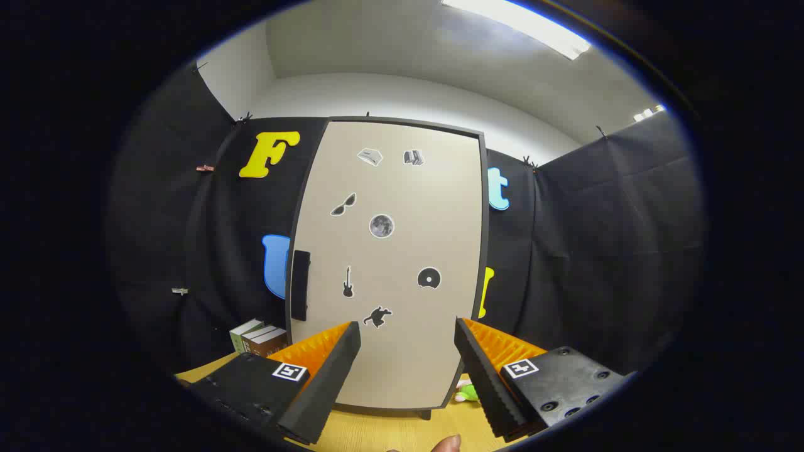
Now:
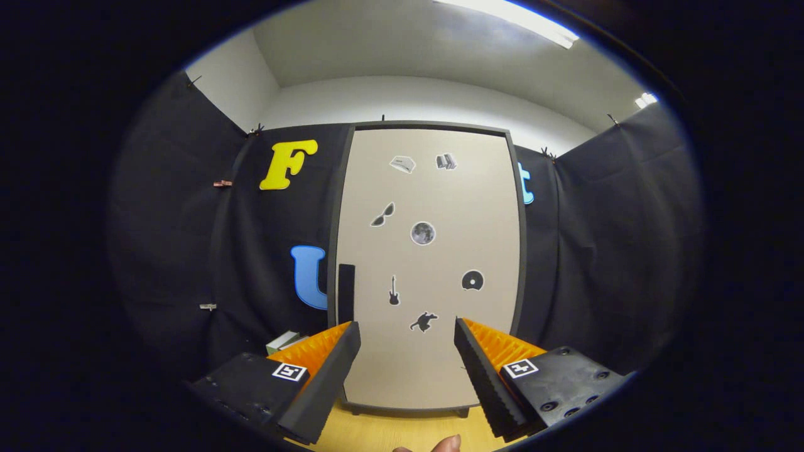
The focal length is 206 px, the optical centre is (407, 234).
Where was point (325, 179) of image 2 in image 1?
[301, 171]
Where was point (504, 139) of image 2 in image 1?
[476, 141]
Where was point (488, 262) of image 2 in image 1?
[447, 261]
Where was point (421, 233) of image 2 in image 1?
[379, 225]
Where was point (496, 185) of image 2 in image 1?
[462, 184]
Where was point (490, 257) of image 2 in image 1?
[448, 256]
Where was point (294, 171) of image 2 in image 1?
[274, 160]
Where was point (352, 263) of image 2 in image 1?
[307, 250]
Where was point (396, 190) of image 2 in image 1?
[359, 181]
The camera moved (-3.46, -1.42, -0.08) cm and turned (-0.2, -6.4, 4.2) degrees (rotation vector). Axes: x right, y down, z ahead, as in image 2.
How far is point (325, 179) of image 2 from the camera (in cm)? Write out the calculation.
In image 1: (301, 171)
Lens distortion: too large to triangulate
Depth by eye ≈ 89.1 cm
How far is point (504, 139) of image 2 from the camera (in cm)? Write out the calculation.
In image 1: (476, 141)
Lens distortion: too large to triangulate
Depth by eye ≈ 39.7 cm
